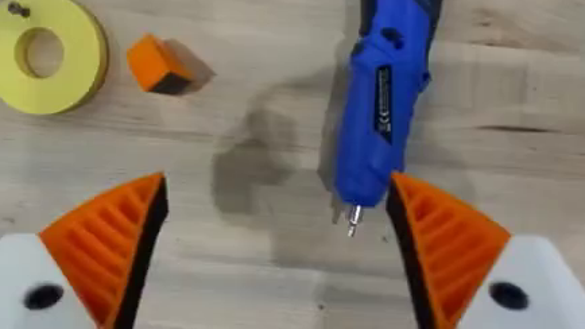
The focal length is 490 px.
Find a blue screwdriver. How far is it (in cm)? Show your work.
Position in the image: (398, 54)
Edges: (348, 69), (426, 83)
Size in pixels = sqrt((426 - 348)^2 + (83 - 69)^2) = 79 px
Actual size ≈ 5.4 cm
Depth = focal length * actual size / size in pixels = 490 * 5.4 / 79 = 33.5 cm
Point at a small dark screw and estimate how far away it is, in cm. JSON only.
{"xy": [23, 11], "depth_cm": 35.4}
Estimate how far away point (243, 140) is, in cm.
37.6
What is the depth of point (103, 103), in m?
0.377
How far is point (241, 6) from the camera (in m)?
0.367
